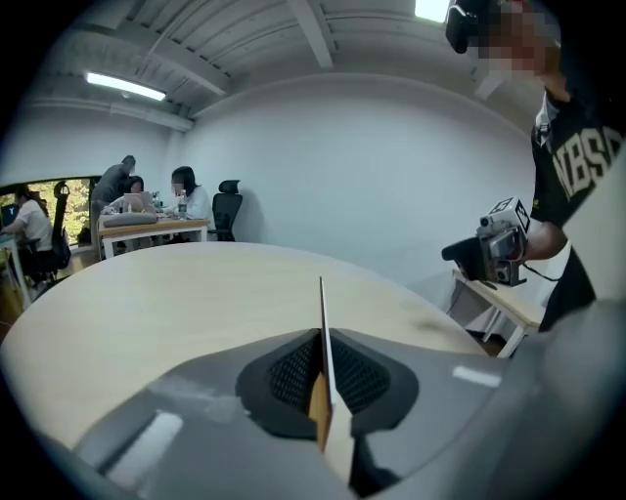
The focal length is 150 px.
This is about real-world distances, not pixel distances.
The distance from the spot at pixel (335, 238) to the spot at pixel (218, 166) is 1.98m.
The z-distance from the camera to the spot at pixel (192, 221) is 0.90m.
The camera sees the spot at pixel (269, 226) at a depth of 1.67m.
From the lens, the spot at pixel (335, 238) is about 1.49m away.
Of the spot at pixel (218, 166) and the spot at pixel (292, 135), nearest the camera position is the spot at pixel (292, 135).
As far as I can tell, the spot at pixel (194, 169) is 1.88m from the camera.
